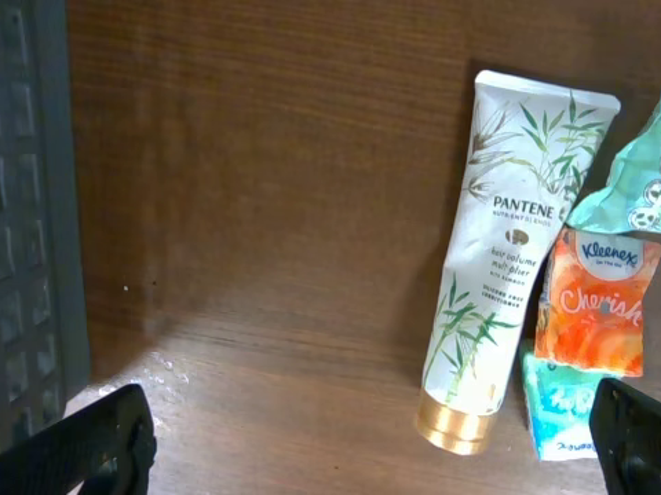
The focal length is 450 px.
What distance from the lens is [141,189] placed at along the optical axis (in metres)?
0.309

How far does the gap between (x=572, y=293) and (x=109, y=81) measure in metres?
0.305

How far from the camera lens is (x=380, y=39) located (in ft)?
0.828

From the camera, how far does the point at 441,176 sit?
0.862ft

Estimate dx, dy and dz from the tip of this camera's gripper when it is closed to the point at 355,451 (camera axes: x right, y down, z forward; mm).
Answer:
(10, 115, 228)

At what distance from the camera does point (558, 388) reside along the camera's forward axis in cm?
24.9

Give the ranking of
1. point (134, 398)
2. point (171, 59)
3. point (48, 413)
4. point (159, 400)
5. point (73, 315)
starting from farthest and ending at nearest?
point (159, 400) > point (73, 315) > point (48, 413) > point (171, 59) > point (134, 398)

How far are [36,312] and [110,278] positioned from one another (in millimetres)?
55

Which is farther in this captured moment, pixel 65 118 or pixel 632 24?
pixel 65 118

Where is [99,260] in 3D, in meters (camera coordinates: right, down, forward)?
(-0.161, 0.009, 0.330)

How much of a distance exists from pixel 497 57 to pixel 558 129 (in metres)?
0.055

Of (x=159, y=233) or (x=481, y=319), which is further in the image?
(x=159, y=233)

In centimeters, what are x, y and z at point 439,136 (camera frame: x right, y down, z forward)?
(6.5, -6.5, 25.8)

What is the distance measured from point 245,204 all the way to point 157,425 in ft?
0.632

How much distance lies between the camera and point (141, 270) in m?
0.325

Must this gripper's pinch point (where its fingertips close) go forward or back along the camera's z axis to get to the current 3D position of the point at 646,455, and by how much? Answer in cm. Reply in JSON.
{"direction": "back", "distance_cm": 2.3}

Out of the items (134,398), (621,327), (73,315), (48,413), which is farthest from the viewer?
(73,315)

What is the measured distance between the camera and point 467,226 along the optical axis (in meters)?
0.246

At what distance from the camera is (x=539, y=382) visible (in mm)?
253

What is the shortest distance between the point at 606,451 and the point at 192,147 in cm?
27.4

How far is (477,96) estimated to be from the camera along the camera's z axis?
0.239 meters

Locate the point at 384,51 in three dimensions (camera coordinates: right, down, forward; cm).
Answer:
(3.1, -11.2, 25.3)

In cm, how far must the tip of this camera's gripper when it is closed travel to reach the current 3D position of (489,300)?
16.1

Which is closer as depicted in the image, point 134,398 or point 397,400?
point 134,398

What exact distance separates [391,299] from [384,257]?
0.092 ft

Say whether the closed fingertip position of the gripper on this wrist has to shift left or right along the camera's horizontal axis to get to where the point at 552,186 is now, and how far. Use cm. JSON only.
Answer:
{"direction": "right", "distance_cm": 10.7}

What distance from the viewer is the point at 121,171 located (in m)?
0.309
